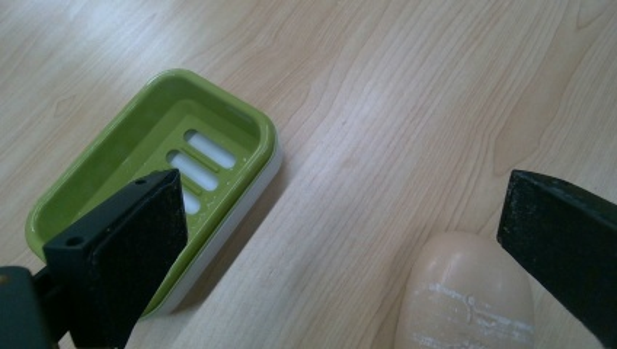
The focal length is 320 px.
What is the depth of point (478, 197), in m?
0.183
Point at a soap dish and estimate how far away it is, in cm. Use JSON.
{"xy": [146, 156], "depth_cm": 20.1}
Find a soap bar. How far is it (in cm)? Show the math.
Pixel: (469, 298)
Edges: (406, 290), (530, 290)
Span in pixels = 530 - 406 = 124 px
Real span ~ 5.7 cm
Distance from the camera = focal length * real span / span in pixels = 320 * 5.7 / 124 = 14.7 cm
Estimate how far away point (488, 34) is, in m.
0.221
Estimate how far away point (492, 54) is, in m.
0.215
